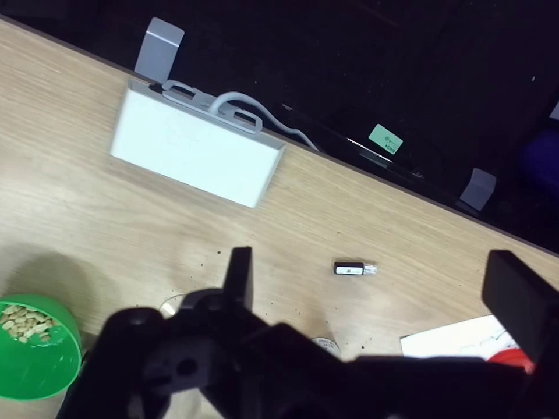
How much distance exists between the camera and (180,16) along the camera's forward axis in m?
1.128

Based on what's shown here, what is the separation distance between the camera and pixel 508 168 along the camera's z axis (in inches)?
52.63

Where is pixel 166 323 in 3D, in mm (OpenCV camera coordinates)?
(-29, 30, 112)

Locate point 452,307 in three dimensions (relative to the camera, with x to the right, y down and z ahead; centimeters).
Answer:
(25.9, 14.7, 63.1)

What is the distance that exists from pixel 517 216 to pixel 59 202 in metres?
1.369

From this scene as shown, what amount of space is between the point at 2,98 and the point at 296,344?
20.40 inches

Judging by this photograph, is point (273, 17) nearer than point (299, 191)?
No

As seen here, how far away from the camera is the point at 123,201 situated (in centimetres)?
53.4

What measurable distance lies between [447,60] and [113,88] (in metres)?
1.029

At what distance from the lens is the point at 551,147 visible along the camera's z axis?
3.864 feet

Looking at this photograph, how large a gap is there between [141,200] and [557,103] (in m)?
1.280

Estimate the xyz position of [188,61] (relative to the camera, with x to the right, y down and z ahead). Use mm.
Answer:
(-244, -399, 1165)

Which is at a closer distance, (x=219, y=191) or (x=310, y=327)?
(x=219, y=191)

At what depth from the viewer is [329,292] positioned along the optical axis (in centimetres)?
60.9

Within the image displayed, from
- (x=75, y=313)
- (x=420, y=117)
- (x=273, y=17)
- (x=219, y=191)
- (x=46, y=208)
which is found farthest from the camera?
(x=420, y=117)

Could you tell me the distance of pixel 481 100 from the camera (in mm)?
1256

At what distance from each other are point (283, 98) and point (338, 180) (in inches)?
28.93

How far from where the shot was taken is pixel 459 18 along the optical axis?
46.09 inches

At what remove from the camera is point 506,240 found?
1.941ft

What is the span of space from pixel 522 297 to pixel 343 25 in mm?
1167

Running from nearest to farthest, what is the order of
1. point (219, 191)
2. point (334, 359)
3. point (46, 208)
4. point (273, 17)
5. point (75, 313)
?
point (334, 359) → point (219, 191) → point (46, 208) → point (75, 313) → point (273, 17)

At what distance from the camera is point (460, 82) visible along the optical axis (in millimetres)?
1236

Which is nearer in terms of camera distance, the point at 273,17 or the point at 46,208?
the point at 46,208
